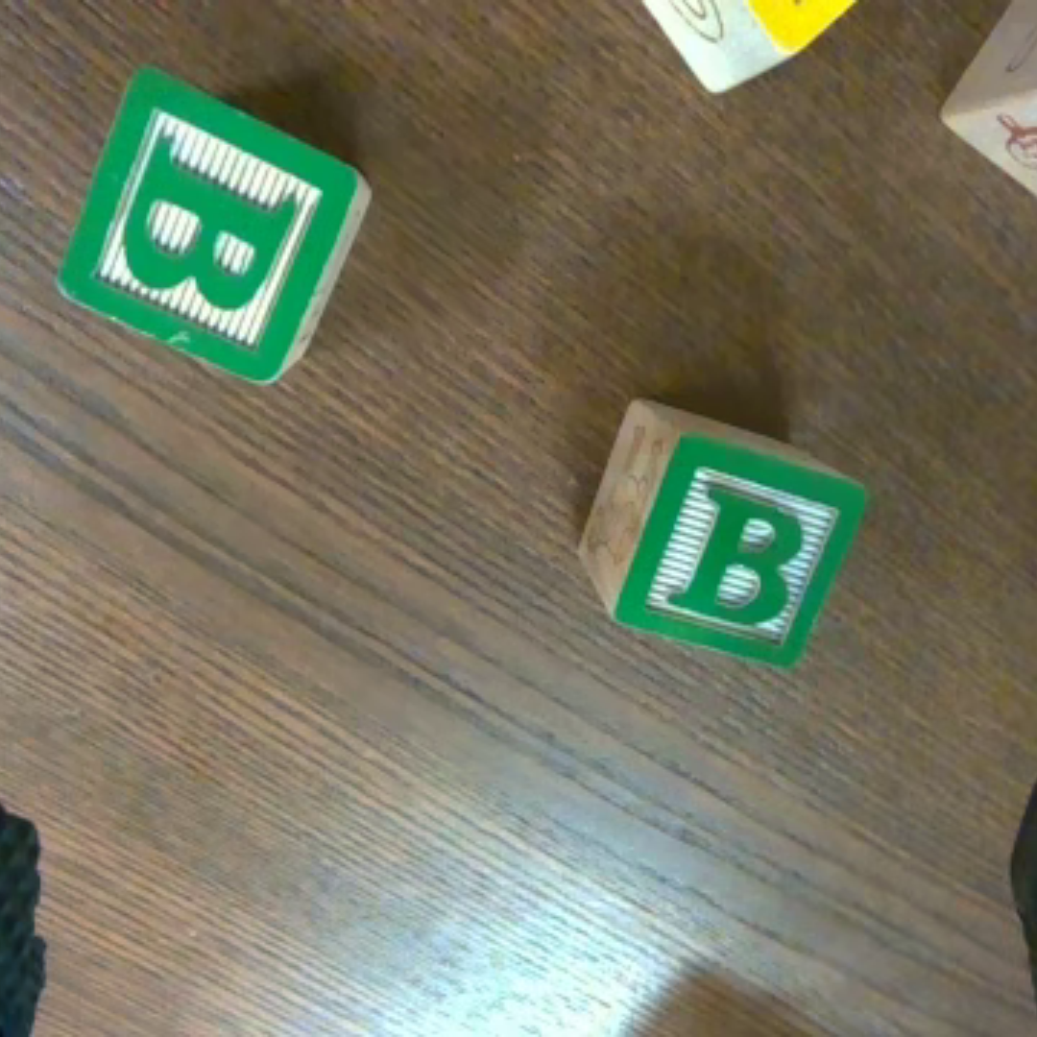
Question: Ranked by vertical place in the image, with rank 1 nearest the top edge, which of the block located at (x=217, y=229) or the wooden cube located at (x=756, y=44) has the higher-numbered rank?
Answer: The block.

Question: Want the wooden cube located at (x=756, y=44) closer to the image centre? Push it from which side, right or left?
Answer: Right.

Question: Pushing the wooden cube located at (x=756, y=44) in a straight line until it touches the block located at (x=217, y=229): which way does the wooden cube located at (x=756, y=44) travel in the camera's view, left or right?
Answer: Left.

